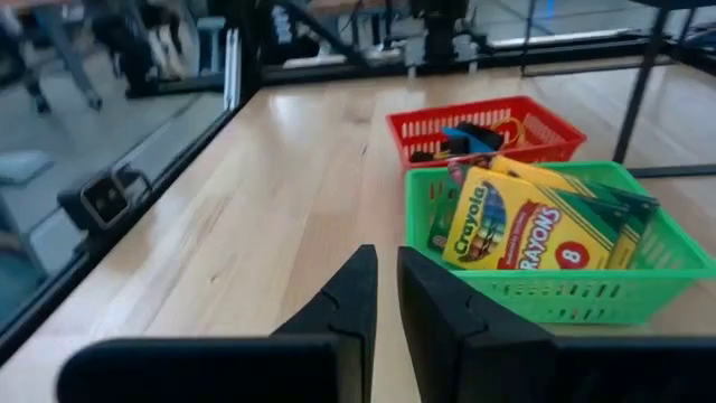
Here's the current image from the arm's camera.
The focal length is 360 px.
[request] How far must the fingertips go to be at the red basket near (x=436, y=118)?
[reply] 30.2 cm
[request] how much do we shift the wrist sideways to center the fingers on the green basket near (x=550, y=296)
[reply] right 9.9 cm
[request] How far to go forward till I'm level with the green basket near (x=550, y=296)?
[reply] 7.6 cm
[request] What is the up/down distance the TCP must travel in the tool frame to align with the green basket near (x=550, y=296)?
[reply] down 6.6 cm
